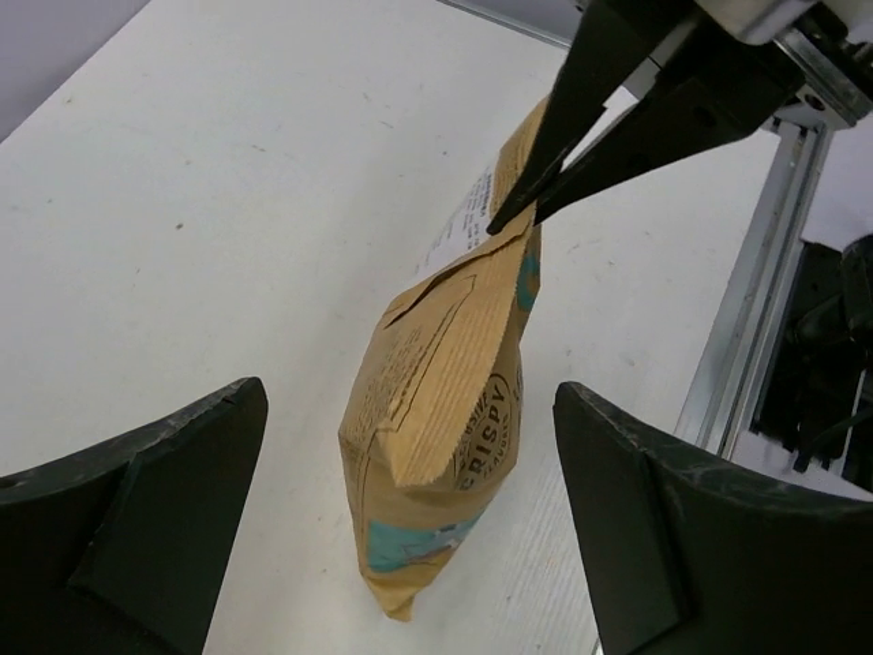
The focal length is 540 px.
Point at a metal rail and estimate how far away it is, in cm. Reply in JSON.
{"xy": [764, 300], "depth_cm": 48.5}
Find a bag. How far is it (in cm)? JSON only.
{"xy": [437, 449], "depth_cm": 14.4}
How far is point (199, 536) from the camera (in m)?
0.108
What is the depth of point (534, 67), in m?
0.581
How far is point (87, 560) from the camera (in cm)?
7.4
